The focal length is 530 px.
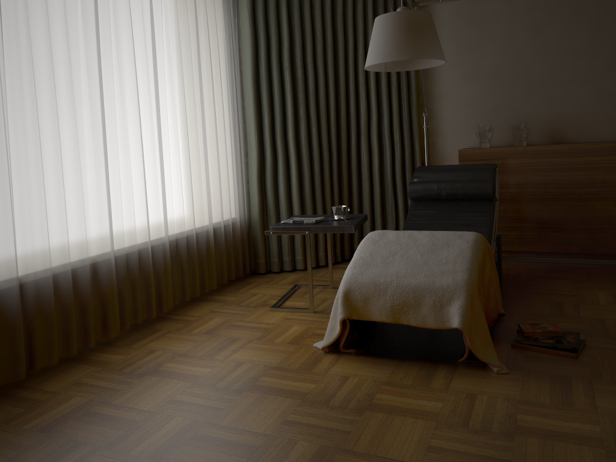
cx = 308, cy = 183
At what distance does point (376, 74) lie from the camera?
14.8ft

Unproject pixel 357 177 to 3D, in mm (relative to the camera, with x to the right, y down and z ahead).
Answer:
(413, -51, 4473)

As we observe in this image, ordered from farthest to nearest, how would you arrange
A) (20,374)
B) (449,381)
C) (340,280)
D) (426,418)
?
(340,280) > (20,374) > (449,381) > (426,418)

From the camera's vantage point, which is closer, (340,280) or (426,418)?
(426,418)

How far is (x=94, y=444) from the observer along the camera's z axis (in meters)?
1.85

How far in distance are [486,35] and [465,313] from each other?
3.03 m

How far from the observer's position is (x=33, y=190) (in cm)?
243

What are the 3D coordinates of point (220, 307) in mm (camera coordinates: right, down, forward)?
(-559, 791, 3391)

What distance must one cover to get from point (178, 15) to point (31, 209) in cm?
165

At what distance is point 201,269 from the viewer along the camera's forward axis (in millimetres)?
3601

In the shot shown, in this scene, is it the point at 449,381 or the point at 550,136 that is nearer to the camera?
the point at 449,381

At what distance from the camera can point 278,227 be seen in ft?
10.5

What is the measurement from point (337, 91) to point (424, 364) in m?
2.58

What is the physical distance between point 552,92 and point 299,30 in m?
2.12

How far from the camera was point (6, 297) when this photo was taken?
2.29m

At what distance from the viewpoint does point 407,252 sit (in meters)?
2.59

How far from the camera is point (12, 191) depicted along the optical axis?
235 cm

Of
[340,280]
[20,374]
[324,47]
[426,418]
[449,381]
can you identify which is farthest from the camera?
[324,47]

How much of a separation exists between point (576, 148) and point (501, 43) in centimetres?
113

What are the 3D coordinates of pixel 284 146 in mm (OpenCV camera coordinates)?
(-186, -287, 4154)

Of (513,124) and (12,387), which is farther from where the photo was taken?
(513,124)

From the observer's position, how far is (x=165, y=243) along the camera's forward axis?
3236mm

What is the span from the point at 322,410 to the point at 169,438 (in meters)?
0.56
